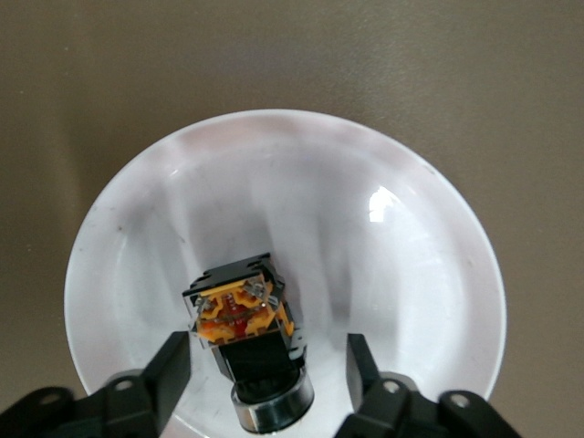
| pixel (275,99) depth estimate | 14.4 centimeters |
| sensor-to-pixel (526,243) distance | 15.1 centimeters |
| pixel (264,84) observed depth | 14.3 centimeters |
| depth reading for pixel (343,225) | 15.1 centimeters |
